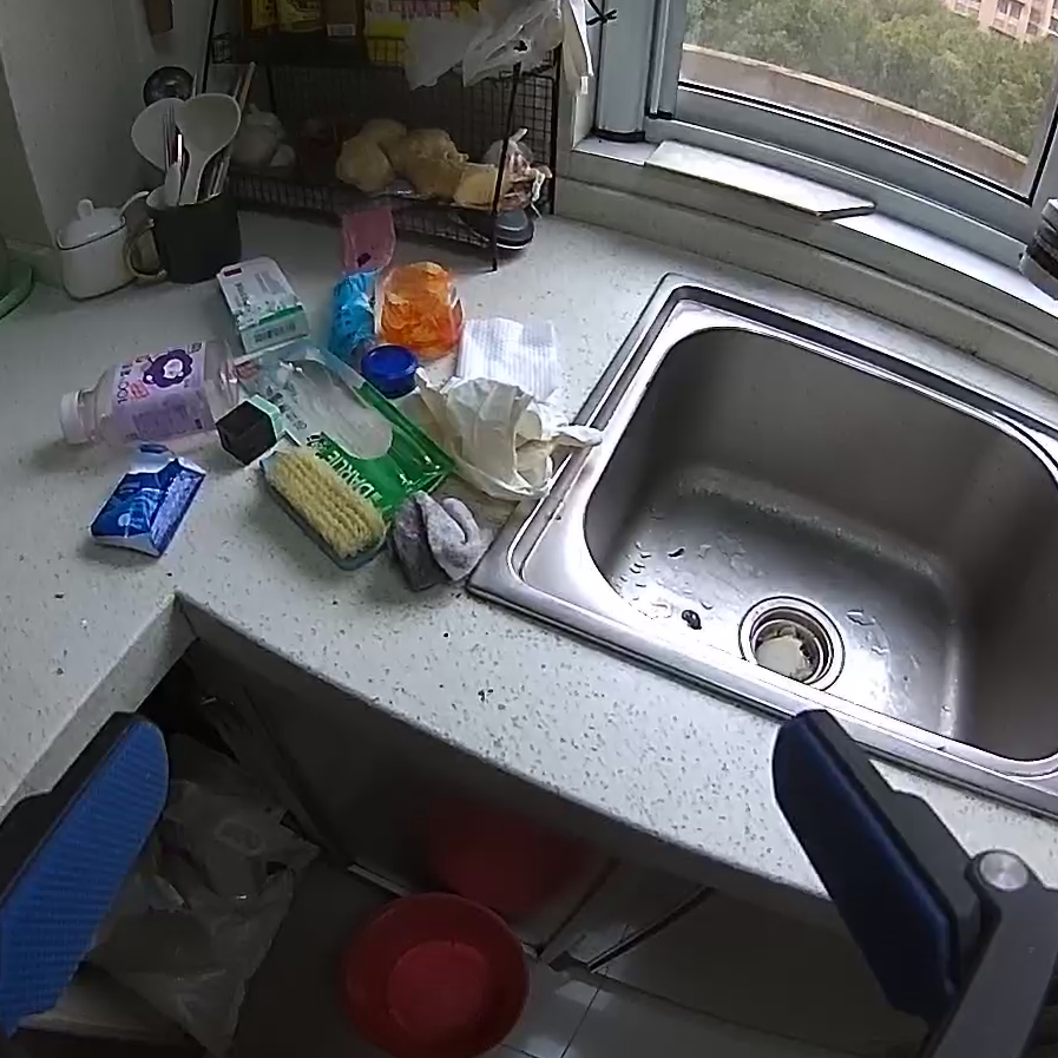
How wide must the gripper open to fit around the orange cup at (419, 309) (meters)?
About 0.065 meters.

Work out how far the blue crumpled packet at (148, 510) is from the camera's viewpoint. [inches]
About 16.9 inches.

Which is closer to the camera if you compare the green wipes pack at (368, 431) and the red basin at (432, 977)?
The green wipes pack.

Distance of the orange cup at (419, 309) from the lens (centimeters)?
About 52.7 centimeters.

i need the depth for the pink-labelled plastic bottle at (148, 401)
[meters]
About 0.461 meters.

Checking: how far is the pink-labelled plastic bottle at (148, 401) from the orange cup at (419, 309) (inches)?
About 8.3 inches.

